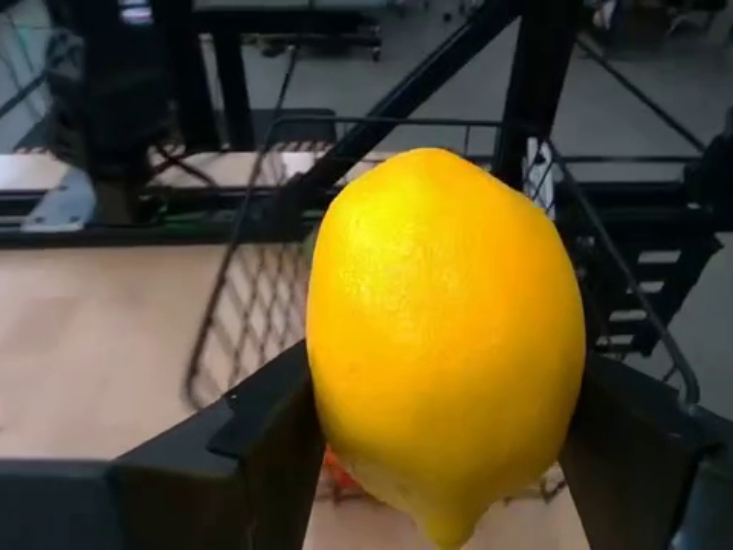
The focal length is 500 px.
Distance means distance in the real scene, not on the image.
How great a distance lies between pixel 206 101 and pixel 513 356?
110.8 centimetres

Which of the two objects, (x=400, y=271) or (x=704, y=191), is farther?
(x=704, y=191)

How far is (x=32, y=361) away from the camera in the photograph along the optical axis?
0.38 m

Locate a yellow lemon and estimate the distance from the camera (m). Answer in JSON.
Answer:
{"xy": [443, 339], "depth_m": 0.069}

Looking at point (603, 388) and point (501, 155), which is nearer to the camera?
point (603, 388)

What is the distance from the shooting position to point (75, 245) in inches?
18.79

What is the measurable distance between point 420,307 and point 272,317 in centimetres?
35.0

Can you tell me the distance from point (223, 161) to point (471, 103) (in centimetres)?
208.7

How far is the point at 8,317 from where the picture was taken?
0.41 metres

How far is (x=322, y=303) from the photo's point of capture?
8.2cm

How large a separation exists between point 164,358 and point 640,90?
320.2 cm

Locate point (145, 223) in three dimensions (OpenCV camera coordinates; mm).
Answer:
(-206, -48, 472)

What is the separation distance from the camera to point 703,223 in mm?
501

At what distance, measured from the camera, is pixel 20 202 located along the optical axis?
0.51 meters

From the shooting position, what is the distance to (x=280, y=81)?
2.79 meters

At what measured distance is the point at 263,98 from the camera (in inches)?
102.64

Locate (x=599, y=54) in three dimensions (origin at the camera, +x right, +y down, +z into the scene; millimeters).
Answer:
(1598, -1513, 3312)

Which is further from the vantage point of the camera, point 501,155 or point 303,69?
point 303,69
